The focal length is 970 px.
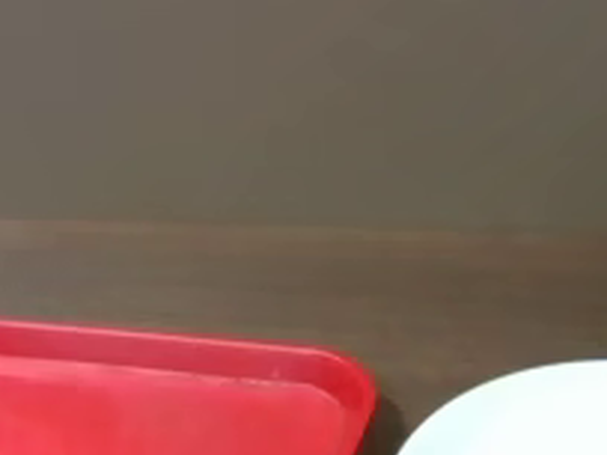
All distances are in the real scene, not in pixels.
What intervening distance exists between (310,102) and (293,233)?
0.09m

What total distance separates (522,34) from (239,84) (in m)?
0.18

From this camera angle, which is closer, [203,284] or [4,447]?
[4,447]

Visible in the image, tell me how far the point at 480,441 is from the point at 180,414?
0.479 ft

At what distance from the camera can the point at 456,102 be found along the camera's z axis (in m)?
0.60

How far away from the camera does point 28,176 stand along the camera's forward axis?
0.70m

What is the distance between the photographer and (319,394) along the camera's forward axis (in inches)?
17.88

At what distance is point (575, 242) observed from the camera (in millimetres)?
588

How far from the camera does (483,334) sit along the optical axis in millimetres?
498

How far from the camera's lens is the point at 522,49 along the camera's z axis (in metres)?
0.57

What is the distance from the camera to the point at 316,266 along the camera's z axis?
58.9 cm

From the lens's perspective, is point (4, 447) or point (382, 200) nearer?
point (4, 447)

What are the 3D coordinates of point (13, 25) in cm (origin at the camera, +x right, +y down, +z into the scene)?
(-18.2, -12.9, 65.6)

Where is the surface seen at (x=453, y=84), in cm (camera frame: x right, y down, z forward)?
(9.4, -8.8, 59.3)

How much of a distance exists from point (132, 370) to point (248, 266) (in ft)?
0.41

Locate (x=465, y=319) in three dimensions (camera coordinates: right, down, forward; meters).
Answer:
(0.088, 0.050, 0.513)

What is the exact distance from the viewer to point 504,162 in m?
0.61

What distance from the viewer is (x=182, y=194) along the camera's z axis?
67.8 centimetres

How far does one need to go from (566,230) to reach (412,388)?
0.676ft

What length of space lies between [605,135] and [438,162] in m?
0.11
